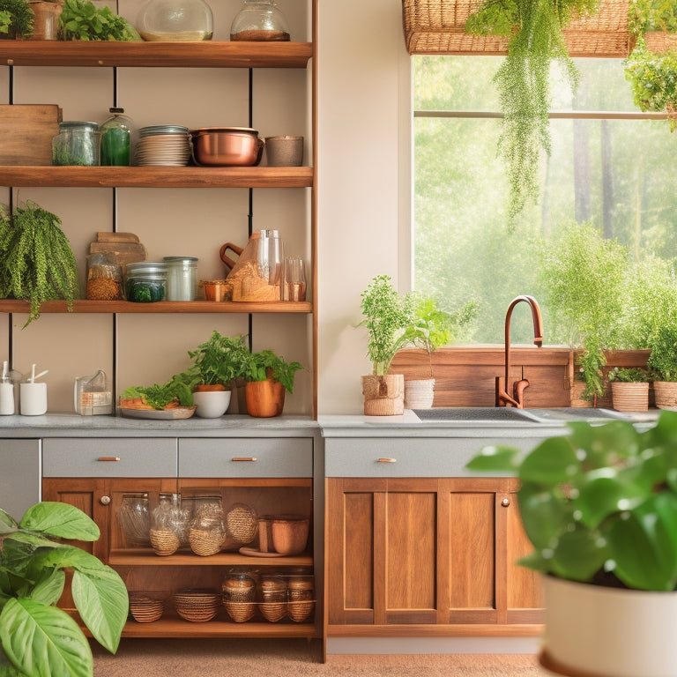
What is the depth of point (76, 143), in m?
3.506
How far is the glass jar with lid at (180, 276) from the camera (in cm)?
359.2
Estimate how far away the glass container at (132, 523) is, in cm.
324.4
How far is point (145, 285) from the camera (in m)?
3.518
